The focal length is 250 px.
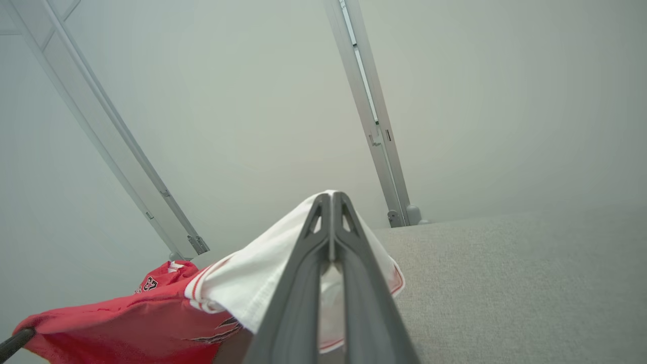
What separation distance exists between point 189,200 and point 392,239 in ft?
2.740

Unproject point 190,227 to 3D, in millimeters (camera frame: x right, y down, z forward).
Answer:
(-568, 202, 1065)

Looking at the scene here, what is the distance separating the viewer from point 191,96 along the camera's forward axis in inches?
29.58

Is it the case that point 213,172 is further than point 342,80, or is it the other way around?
point 213,172

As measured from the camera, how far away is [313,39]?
0.576 m

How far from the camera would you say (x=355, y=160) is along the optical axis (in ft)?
2.267

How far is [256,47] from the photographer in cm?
62.5

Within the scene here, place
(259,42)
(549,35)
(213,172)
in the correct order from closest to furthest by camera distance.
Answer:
(549,35)
(259,42)
(213,172)

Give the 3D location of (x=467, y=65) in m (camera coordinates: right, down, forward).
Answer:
(0.308, -0.242, 0.517)

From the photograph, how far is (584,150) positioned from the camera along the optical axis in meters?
0.522

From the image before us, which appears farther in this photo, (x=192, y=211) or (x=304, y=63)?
(x=192, y=211)

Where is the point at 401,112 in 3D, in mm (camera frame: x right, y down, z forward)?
(192, -163, 600)

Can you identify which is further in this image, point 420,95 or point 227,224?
point 227,224

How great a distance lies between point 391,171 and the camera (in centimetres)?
67.1

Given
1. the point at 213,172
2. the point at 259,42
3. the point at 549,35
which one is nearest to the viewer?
the point at 549,35

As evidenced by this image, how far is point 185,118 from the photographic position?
31.51 inches

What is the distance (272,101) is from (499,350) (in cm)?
67.1

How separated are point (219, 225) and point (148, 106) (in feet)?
1.616

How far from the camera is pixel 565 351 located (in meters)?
0.238

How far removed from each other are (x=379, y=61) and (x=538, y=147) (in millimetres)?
410

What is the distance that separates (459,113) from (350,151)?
27.5cm

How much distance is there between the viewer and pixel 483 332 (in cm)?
28.2

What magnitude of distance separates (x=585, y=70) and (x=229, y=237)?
3.779ft
